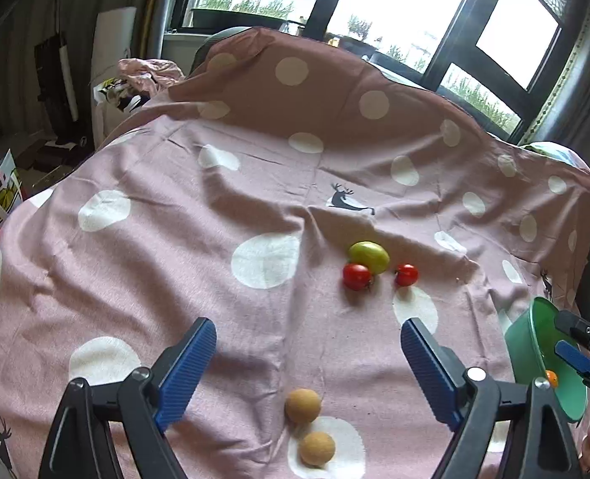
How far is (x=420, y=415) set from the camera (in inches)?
6.85

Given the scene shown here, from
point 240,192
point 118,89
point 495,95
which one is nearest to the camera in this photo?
point 240,192

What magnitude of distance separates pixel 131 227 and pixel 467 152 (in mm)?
667

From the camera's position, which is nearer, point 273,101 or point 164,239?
point 164,239

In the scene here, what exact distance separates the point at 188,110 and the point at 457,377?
1.682ft

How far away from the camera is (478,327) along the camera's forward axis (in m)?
0.244

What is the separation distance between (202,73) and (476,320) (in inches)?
25.03

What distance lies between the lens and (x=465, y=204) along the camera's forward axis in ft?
1.526

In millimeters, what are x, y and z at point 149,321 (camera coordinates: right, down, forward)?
(-119, 64, 178)

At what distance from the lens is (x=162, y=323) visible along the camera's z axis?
0.587 feet

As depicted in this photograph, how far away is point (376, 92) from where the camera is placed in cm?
46.4

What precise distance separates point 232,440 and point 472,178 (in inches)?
25.34

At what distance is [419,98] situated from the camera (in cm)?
47.0

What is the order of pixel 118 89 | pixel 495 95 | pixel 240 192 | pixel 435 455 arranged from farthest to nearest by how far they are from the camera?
1. pixel 495 95
2. pixel 118 89
3. pixel 240 192
4. pixel 435 455

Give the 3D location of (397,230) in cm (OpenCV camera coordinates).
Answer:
(13.1, -1.3, 31.3)

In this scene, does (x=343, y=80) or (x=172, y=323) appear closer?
(x=172, y=323)

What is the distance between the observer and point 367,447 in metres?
0.149

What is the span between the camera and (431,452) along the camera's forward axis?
146mm

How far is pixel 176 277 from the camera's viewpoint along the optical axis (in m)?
0.198

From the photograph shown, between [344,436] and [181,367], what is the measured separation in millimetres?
153

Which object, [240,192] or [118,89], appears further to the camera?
[118,89]

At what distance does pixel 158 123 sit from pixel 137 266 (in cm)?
29.1

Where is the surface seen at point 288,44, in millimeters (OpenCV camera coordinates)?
(-22, -420, 438)
